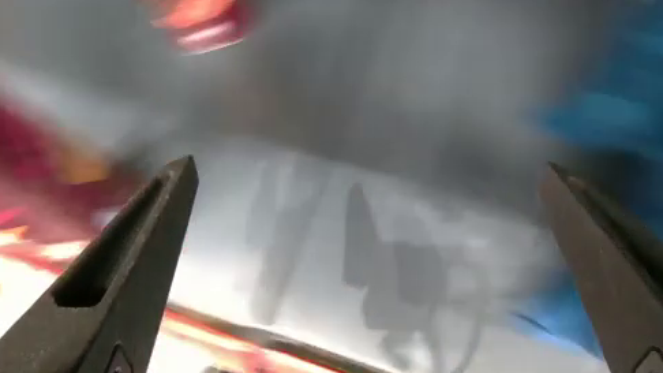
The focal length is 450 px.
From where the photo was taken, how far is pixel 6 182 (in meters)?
0.203

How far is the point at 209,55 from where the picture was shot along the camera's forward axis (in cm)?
36.0

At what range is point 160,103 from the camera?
34.5 centimetres

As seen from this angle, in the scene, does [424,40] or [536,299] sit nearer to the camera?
[536,299]

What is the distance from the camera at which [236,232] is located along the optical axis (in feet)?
1.008

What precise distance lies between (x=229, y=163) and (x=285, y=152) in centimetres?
4.2

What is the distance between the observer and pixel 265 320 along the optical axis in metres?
0.284

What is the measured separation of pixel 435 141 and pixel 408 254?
8.5 cm

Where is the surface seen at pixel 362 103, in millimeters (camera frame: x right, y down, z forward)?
(23, -63, 334)

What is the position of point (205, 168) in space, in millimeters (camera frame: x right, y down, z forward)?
(-92, -13, 326)

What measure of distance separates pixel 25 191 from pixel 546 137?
31.3 cm

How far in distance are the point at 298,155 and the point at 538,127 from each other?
0.172 meters

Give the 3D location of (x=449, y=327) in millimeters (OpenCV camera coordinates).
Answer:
(72, 86, 270)

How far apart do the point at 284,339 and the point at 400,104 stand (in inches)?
7.22

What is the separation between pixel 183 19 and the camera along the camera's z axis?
12.71 inches

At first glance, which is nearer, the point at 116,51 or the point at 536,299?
the point at 536,299

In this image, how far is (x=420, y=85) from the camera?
1.097 feet

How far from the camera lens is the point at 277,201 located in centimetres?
31.3

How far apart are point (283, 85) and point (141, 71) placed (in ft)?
0.378

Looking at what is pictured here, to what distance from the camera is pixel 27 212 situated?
21.8 cm
